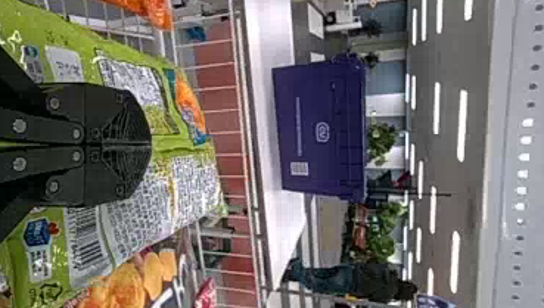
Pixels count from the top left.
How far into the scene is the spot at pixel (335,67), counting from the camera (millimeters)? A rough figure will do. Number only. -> 1102
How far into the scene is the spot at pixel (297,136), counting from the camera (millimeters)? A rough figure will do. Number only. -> 1231
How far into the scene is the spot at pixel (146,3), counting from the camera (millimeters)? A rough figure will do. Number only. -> 297
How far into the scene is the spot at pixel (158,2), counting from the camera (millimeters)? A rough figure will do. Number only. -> 312
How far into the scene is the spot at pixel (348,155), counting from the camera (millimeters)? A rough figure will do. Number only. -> 1175
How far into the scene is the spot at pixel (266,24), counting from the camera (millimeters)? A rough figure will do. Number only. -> 1133
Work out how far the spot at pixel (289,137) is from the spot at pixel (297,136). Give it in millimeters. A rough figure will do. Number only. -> 31
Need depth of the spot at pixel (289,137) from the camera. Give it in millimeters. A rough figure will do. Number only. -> 1244
